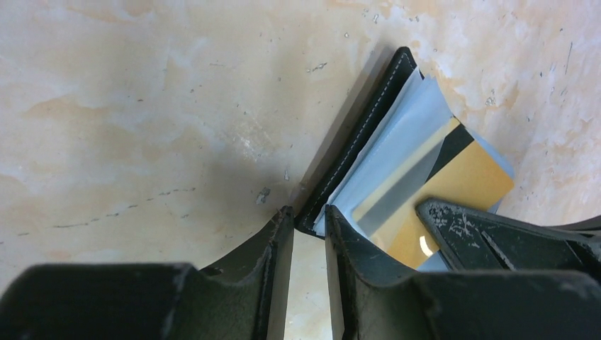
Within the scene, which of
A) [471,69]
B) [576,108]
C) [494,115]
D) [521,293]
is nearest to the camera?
[521,293]

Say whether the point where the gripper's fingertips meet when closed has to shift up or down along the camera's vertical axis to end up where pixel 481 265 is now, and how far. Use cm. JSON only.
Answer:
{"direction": "down", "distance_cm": 3.3}

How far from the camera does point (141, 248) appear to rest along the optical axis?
0.407ft

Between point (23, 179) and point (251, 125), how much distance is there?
3.16 inches

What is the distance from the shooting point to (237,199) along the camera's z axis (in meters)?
0.14

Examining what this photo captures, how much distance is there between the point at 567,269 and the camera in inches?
6.14

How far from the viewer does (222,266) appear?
0.244 feet

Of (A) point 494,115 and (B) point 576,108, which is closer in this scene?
(A) point 494,115

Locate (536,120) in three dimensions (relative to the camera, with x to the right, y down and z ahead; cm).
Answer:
(18.8, -4.0, 24.6)

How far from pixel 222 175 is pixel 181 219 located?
0.082ft

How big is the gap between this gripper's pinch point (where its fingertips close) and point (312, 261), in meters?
0.04

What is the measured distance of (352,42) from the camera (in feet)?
0.48

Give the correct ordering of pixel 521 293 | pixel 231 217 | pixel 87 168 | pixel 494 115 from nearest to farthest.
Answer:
pixel 521 293
pixel 87 168
pixel 231 217
pixel 494 115

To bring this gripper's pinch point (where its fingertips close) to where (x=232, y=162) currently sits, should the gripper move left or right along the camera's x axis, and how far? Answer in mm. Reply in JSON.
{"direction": "left", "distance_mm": 31}

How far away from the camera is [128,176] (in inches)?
4.51

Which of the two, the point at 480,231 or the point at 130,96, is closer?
the point at 130,96

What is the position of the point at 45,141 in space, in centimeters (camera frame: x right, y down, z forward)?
(-8.6, -0.9, 10.0)

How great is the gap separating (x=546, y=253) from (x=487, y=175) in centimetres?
5.0

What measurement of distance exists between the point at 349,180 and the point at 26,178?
128 millimetres

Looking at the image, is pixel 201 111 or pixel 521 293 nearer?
pixel 521 293

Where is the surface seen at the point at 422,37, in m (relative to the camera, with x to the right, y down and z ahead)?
(0.063, -0.072, 0.165)

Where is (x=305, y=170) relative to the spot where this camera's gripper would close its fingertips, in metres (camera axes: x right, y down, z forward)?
(0.000, -0.019, 0.003)

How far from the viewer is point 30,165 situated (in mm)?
100

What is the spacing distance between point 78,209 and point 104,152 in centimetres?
2.3

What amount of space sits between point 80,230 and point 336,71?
0.409 feet

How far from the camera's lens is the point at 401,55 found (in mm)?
153

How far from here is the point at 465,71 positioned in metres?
0.19
